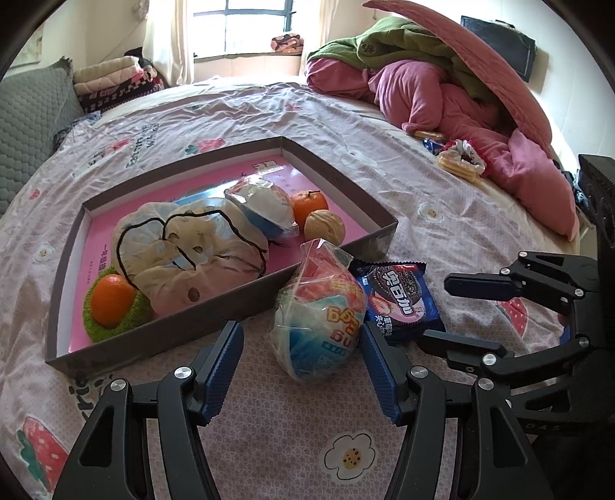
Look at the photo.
Input: Relative to the shallow grey box at (215, 319), is steering to the right a move away from or toward it? Format: JSON
Output: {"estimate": "away from"}
Input: To put the cloth pouch at the image centre by sliding the object itself, should it move right or left? Format: JSON
Output: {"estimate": "right"}
Input: Which way does the cloth pouch slide in the picture if it's pulled toward the wrapped cup snack at (323, 312), left or right? Format: JSON
Output: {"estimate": "right"}
Input: If the robot kept only the left half of the image, would the part of the shallow grey box at (215, 319) still be visible? Format: JSON
Output: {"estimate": "yes"}
